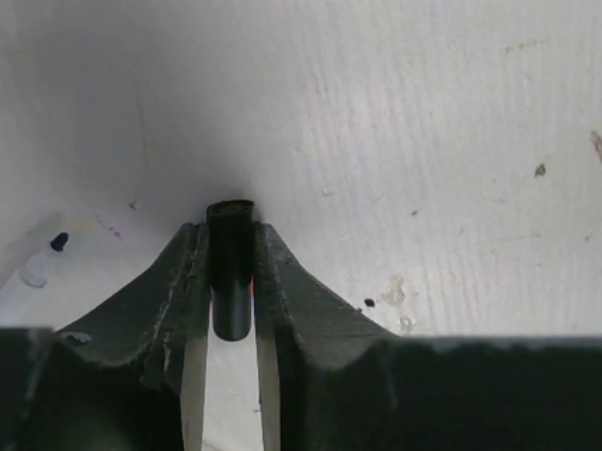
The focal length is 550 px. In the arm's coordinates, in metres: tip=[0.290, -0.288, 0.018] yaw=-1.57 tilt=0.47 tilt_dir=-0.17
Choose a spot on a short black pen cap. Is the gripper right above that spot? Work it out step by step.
Short black pen cap: at (232, 291)
Where the gripper would land: (232, 235)
Error right in the image ≈ -0.001 m
Error up in the image ≈ -0.011 m
Image right, in the arm's axes = (cos(yaw), sin(yaw)) = (cos(-1.57), sin(-1.57)) = (0.001, -1.000)
Image up, in the arm's axes = (-sin(yaw), cos(yaw)) = (1.000, 0.001)
Move = error right × image right + error up × image up = -0.001 × (0.001, -1.000) + (-0.011) × (1.000, 0.001) = (-0.011, 0.001) m
New position = tip + move = (0.290, -0.288) + (-0.011, 0.001) = (0.279, -0.287) m
Length of the move = √((-0.011)² + 0.001²) = 0.011 m
Lined up (within 0.02 m)? 0.011 < 0.02, so yes
